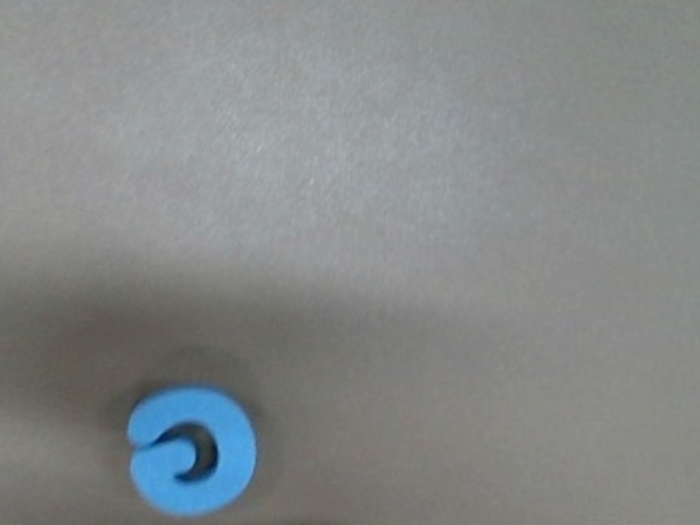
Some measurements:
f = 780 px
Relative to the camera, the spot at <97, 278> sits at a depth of 0.193 metres.
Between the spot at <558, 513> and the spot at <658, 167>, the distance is 0.097 metres.
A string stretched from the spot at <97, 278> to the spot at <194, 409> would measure 0.042 metres.
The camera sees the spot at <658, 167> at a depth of 0.220 metres.
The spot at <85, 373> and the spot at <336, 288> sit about 0.069 metres from each other.
